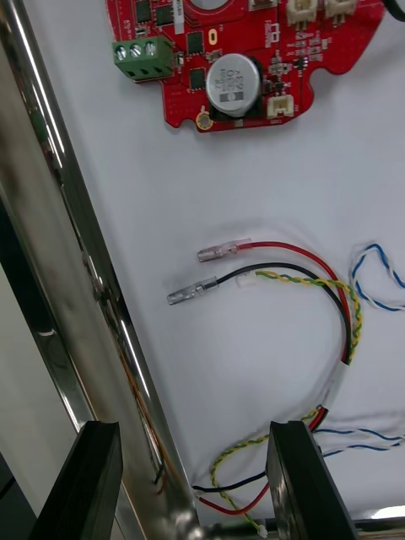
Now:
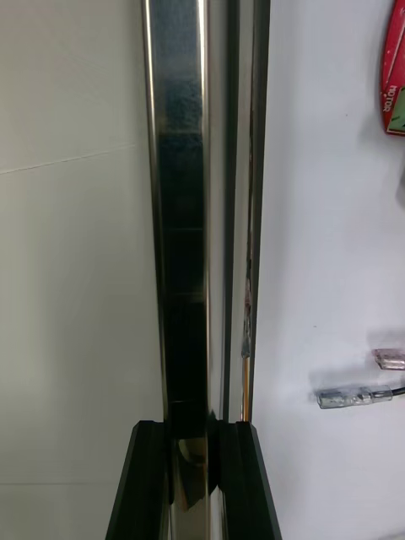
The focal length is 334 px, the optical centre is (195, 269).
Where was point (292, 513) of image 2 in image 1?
[230, 401]
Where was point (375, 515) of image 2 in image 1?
[300, 393]
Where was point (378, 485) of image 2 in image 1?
[293, 364]
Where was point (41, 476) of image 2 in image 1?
[29, 397]
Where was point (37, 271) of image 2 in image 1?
out of view
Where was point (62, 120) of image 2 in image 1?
out of view
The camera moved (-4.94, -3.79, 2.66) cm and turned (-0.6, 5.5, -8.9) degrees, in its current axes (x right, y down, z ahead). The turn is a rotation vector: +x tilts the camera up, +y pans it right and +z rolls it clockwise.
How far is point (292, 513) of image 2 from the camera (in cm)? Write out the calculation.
Match in image 1: (230, 401)
Lens distortion: small
Without the rotation = (230, 401) rotated by (0.6, -5.5, 8.9) degrees = (177, 398)
Shift in x = 177 − 292 = -115 px
Pixels from centre = 177 − 195 = -18 px
Depth = (focal length × move right − pixels from centre × move ahead) / shift = (334 × (-4.94) − (-18) × 2.66) / (-115) = (-1649.96 − (-47.88)) / (-115) = -1602.08 / (-115) = 13.9 cm
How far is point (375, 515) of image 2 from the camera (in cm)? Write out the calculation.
Match in image 1: (300, 393)
Lens distortion: too large to triangulate
Estimated depth ≈ 13.6 cm
